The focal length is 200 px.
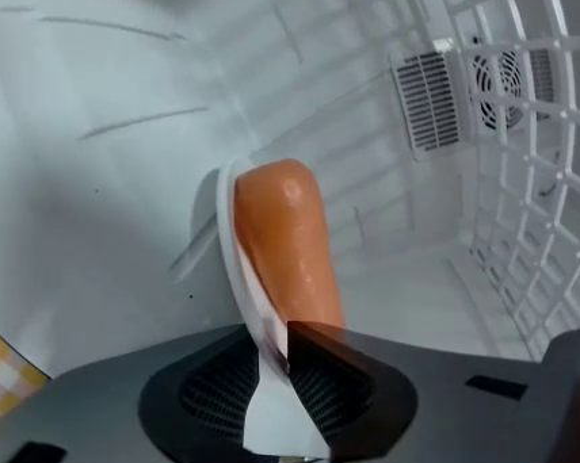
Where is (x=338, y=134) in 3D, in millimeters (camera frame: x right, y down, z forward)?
(37, -73, 143)

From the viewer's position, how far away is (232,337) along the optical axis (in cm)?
8.8

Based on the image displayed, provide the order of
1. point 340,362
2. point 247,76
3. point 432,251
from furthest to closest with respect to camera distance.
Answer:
point 432,251 > point 247,76 > point 340,362

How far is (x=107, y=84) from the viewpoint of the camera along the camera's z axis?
0.054 m

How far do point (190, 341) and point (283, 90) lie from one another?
0.166 m

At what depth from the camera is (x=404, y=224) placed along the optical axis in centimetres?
18.5

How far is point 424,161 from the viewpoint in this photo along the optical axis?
14.7 centimetres

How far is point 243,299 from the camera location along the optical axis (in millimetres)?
96

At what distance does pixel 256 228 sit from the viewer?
0.105m

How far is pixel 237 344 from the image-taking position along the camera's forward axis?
0.086 meters

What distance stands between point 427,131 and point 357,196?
0.078 metres

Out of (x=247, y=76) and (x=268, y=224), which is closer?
(x=268, y=224)

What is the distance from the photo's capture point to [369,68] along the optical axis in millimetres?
112

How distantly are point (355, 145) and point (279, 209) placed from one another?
8.9 centimetres

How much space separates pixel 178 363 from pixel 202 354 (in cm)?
1.1

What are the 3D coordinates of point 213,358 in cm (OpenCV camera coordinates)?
(-3.0, 5.0, 7.1)

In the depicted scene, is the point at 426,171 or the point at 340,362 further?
the point at 426,171
